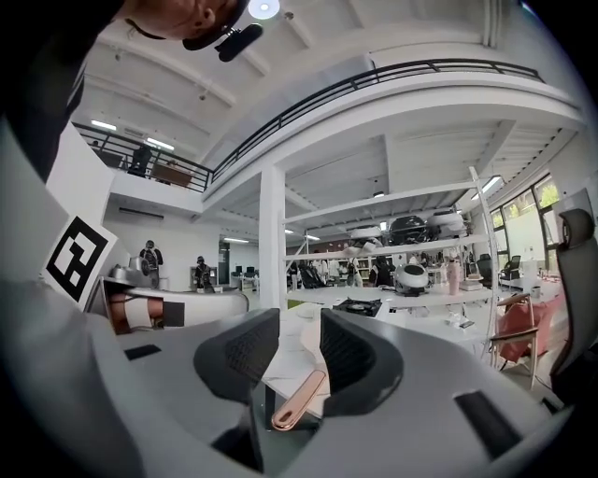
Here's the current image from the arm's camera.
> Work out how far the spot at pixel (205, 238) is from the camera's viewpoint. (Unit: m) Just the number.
3.96
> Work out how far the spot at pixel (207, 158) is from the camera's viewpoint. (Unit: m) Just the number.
4.01
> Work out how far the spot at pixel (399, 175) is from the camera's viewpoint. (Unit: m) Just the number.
2.13
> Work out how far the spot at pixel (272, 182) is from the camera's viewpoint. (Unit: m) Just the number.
1.62
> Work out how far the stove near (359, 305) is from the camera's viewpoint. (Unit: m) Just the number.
0.63
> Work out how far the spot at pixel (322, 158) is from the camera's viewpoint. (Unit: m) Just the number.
1.89
